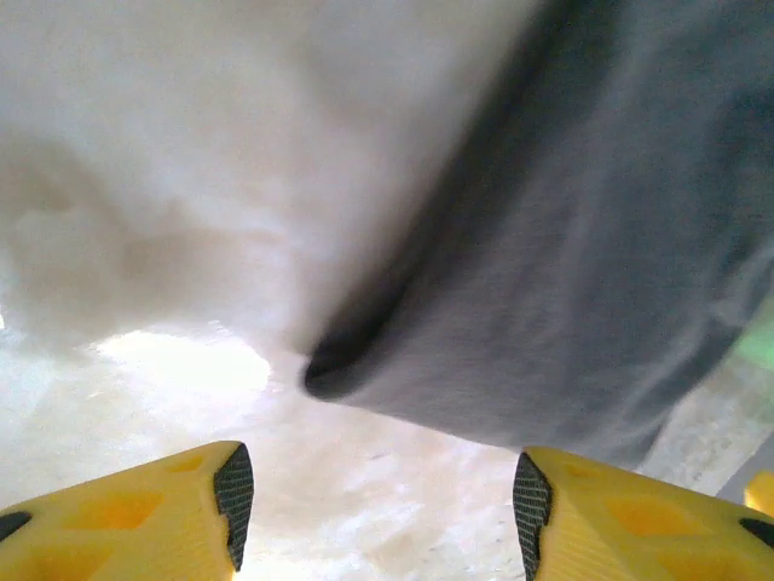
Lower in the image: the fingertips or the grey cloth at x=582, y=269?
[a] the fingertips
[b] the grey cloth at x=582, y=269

a

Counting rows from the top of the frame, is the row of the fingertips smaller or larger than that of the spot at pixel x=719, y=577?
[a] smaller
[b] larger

a

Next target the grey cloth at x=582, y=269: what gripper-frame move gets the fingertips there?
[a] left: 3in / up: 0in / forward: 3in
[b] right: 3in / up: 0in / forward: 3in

b

